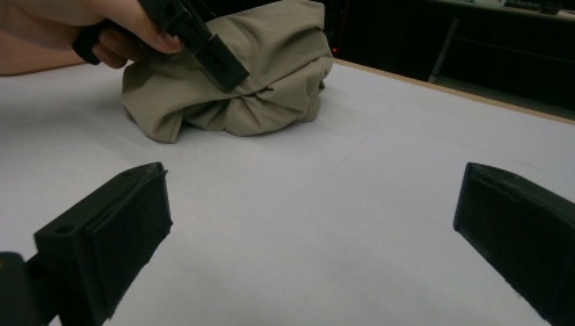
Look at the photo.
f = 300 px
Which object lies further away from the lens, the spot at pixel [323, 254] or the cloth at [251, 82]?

the cloth at [251, 82]

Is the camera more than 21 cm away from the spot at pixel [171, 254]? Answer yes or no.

no

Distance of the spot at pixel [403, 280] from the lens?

15.2 cm

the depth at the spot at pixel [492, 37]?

127.1 cm

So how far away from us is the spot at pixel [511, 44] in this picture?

124.5 cm

